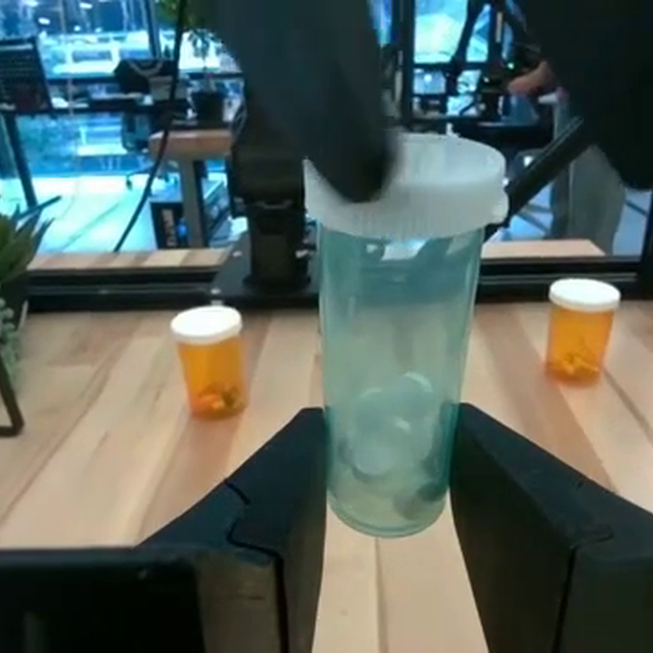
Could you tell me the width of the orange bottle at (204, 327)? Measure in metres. 0.04 m.
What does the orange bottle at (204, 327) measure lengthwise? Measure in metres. 0.07 m.
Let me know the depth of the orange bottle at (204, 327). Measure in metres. 0.38 m.
